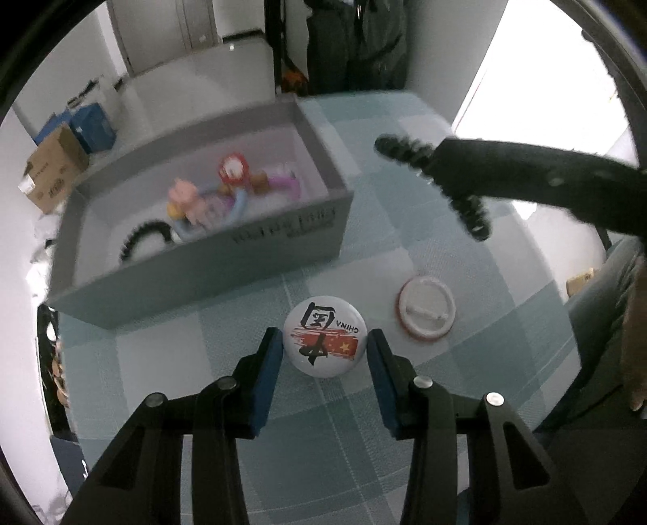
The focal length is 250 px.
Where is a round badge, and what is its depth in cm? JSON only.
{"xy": [324, 330], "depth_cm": 11.7}
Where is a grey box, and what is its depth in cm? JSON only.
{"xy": [282, 236], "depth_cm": 11.3}
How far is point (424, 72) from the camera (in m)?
0.318
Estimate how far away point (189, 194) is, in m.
0.142
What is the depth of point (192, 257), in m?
0.100
